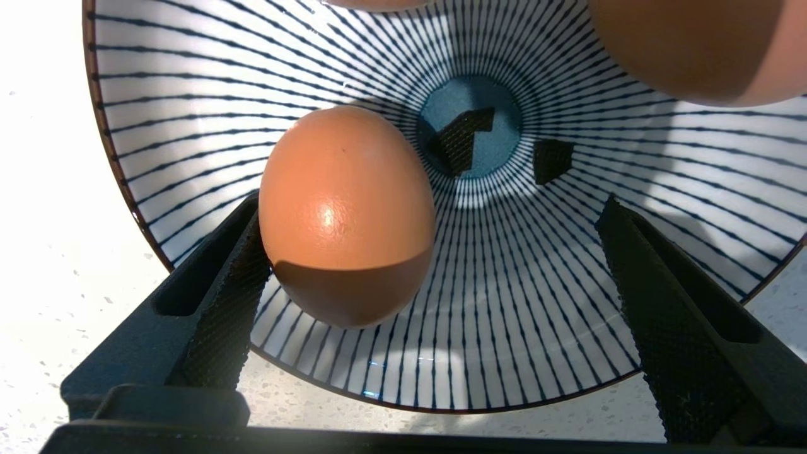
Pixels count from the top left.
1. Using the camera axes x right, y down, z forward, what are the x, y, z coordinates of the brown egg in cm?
(-1.2, -0.5, 8.3)
